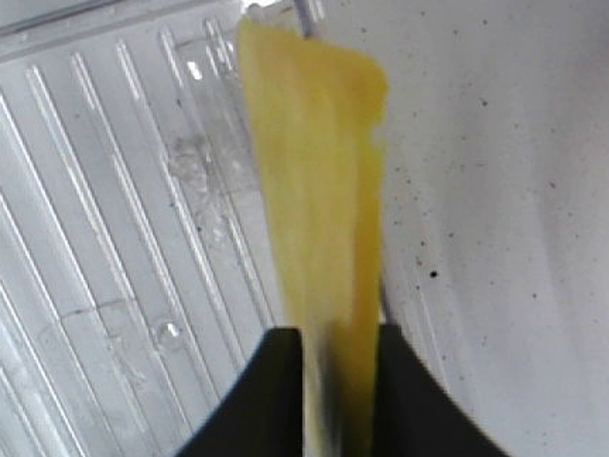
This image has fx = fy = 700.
The photo places the surface at (259, 401) at a depth of 4 inches.
From the viewpoint of this photo, the surface at (55, 229) is 7 inches away.
The surface at (153, 225) has a depth from the camera of 7 inches.
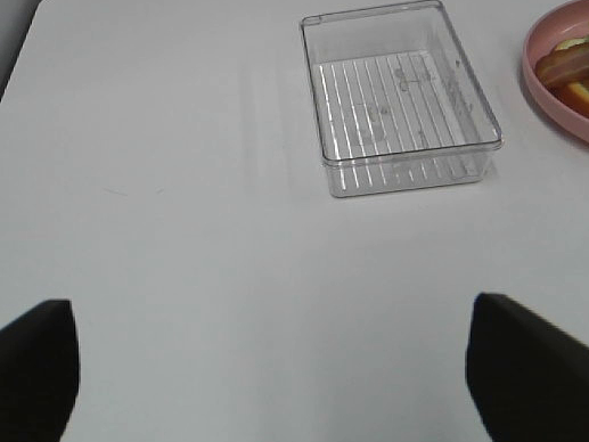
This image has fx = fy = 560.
The photo places the surface at (375, 196) at a depth of 18 inches.
From the viewpoint of this photo, the surface at (152, 260) is 17 inches away.
The surface at (10, 37) has a depth from the camera of 24 inches.
